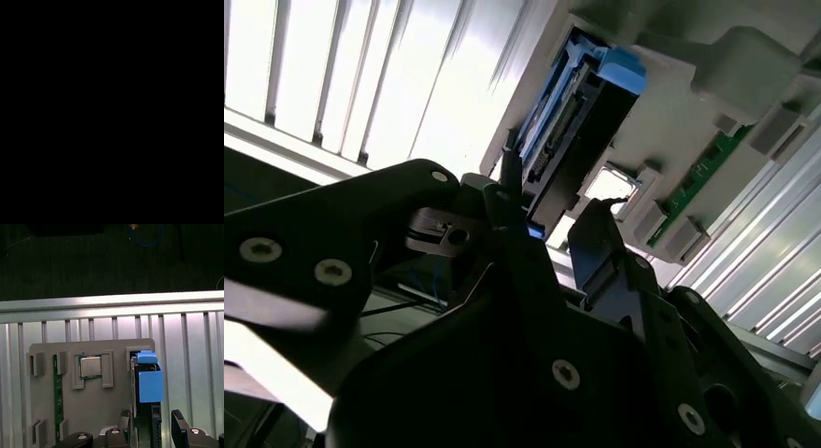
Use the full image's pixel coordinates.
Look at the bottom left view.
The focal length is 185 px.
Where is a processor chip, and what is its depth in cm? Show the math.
Location: (89, 366)
Opposite edges: (90, 356), (90, 377)
Size in the image = 377 - 356 = 21 px
True size ≈ 3.3 cm
Depth = focal length * true size / size in the image = 185 * 3.3 / 21 = 29.1 cm
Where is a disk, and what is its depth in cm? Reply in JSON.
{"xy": [147, 380], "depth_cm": 15.6}
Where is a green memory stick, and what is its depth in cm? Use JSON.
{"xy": [58, 402], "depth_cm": 28.6}
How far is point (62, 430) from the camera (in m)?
0.280
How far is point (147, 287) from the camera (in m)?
1.117
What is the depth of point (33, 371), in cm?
27.6
